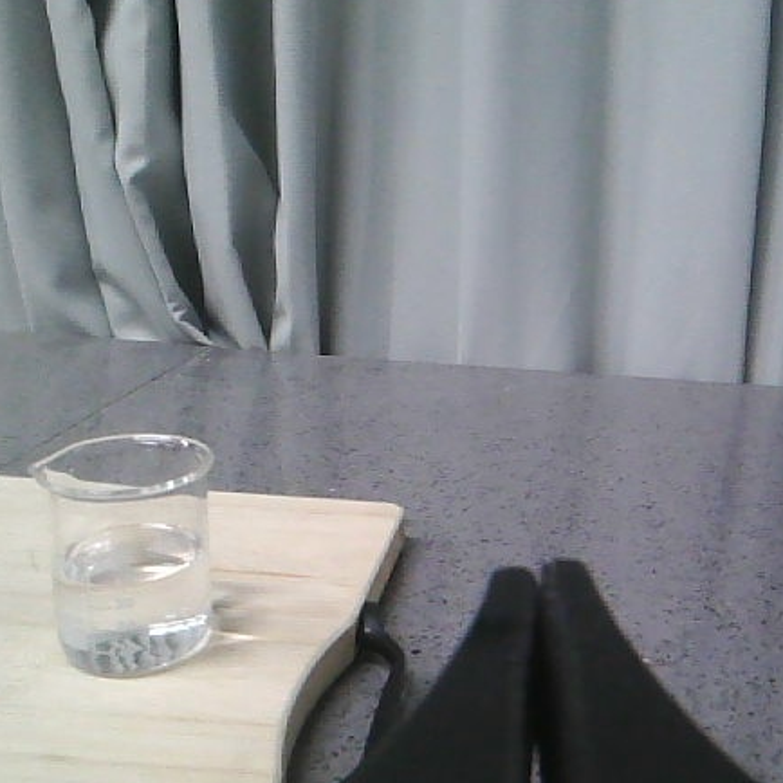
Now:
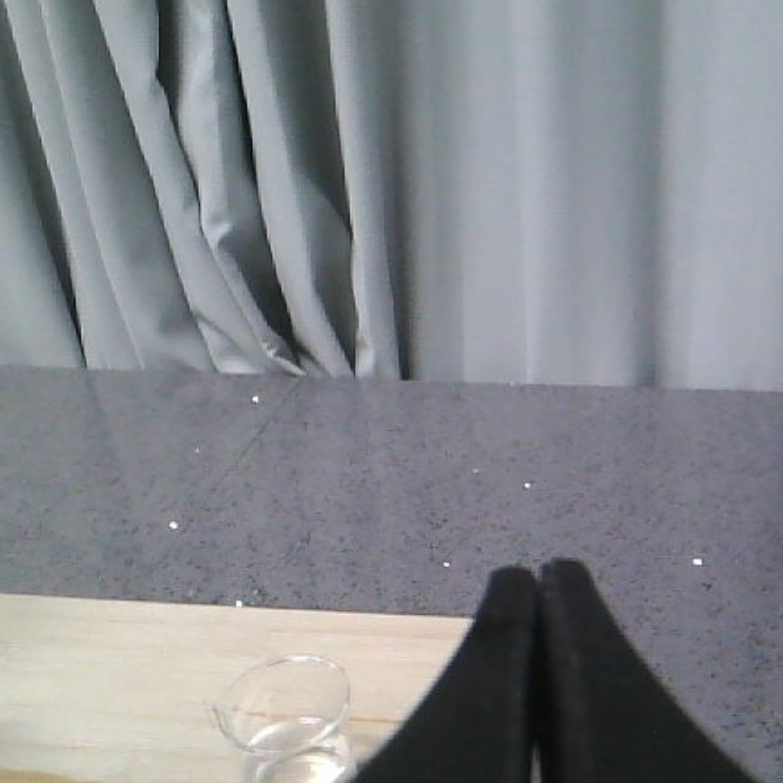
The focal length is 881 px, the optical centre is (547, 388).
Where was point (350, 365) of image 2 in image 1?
[264, 335]
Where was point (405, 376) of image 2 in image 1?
[323, 350]
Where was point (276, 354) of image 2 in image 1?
[182, 318]
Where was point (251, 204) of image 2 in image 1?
[172, 142]
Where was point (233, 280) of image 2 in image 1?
[143, 225]
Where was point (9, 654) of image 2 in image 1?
out of view
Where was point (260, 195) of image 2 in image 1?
[183, 137]
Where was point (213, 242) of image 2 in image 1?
[126, 177]
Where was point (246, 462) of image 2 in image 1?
[129, 398]
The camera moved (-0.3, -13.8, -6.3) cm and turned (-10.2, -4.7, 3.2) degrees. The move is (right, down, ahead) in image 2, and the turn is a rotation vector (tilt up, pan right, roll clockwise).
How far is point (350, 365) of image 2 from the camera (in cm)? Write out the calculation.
Same point in image 1: (264, 335)
Lens distortion: small
Corrected for the turn = (264, 335) rotated by (10.2, 4.7, -3.2) degrees = (329, 191)
Disparity in y = 191 − 365 = -174 px
Pixels from centre = 191 − 388 = -197 px
Depth = (focal length × move down − pixels from centre × move ahead) / disparity = (881 × (-13.8) − (-197) × (-6.3)) / (-174) = (-12157.8 − 1241.1) / (-174) = -13398.9 / (-174) = 77.0 cm
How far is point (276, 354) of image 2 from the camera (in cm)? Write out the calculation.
Same point in image 1: (182, 318)
Lens distortion: small
Corrected for the turn = (182, 318) rotated by (10.2, 4.7, -3.2) degrees = (248, 180)
Disparity in y = 180 − 354 = -174 px
Pixels from centre = 180 − 388 = -208 px
Depth = (focal length × move down − pixels from centre × move ahead) / disparity = (881 × (-13.8) − (-208) × (-6.3)) / (-174) = (-12157.8 − 1310.4) / (-174) = -13468.2 / (-174) = 77.4 cm
